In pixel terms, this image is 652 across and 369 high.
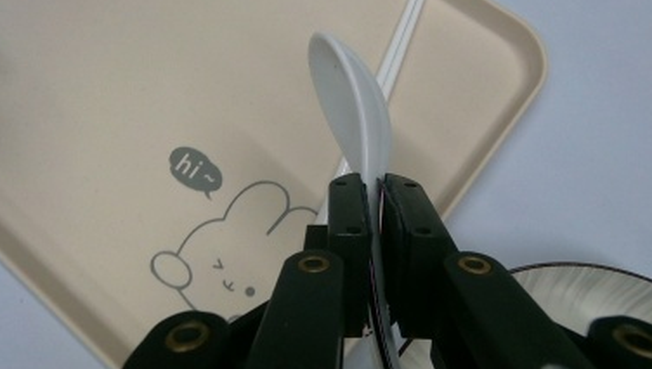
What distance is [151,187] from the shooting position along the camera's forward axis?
0.630ft

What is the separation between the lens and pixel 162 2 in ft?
0.740

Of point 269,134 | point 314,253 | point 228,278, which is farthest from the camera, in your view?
point 269,134

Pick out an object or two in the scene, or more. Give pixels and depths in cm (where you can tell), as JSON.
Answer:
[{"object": "rabbit drawing", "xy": [224, 245], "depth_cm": 18.3}, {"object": "white spoon", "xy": [351, 115]}]

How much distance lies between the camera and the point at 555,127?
20.5 cm

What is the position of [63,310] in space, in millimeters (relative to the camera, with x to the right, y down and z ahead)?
(-115, 56, 167)

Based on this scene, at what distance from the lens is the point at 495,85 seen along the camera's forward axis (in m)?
0.210

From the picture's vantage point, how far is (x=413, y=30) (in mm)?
221

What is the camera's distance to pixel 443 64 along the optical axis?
0.702ft

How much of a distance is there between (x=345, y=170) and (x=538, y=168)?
104mm

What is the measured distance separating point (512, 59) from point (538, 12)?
0.140 ft

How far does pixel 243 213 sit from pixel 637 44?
9.94 inches

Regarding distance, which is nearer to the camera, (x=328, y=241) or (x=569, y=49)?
(x=328, y=241)

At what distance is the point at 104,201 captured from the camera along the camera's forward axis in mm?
190

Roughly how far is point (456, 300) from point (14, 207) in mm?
216

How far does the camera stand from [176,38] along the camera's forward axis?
0.715ft

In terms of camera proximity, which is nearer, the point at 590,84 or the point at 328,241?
the point at 328,241

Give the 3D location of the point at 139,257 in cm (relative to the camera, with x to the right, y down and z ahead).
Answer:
(-8.9, 3.5, 18.2)
